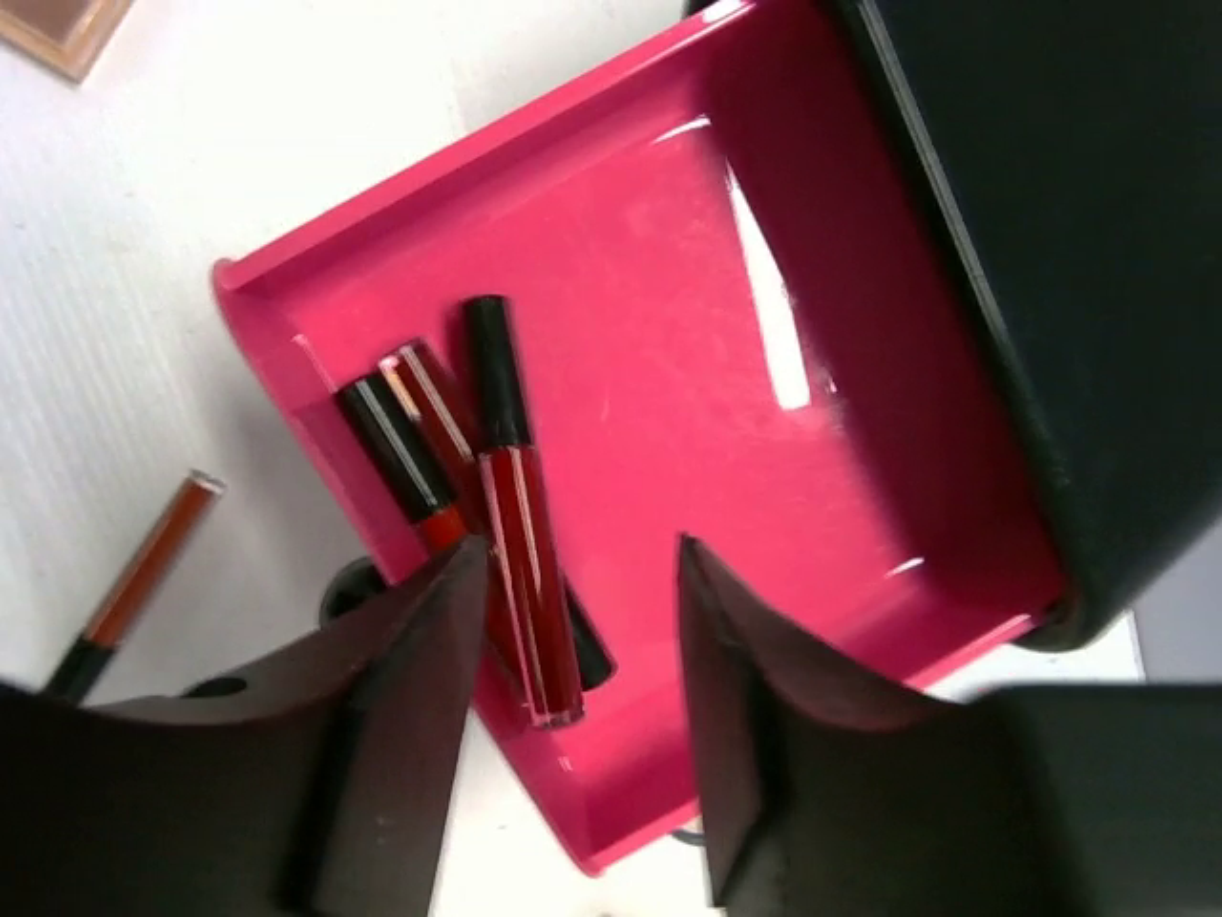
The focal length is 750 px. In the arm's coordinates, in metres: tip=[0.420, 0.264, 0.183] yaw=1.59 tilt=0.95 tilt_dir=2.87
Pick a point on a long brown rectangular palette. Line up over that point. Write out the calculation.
Long brown rectangular palette: pixel (65, 33)
Going straight down, the gripper lands at: (523, 535)
Offset right in the picture: about -0.127 m
Offset up in the picture: about 0.159 m
Picture right, in the arm's axes = (cos(yaw), sin(yaw)) = (cos(1.59), sin(1.59)) = (-0.019, 1.000)
Picture up, in the arm's axes = (-sin(yaw), cos(yaw)) = (-1.000, -0.019)
Move = offset right * picture right + offset up * picture up = -0.127 * (-0.019, 1.000) + 0.159 * (-1.000, -0.019) = (-0.157, -0.130) m
New position = tip + move = (0.420, 0.264) + (-0.157, -0.130) = (0.263, 0.134) m
Distance to move = sqrt((-0.157)^2 + (-0.130)^2) = 0.204 m
Lined up before the move (within 0.02 m)? 0.204 >= 0.02, so no
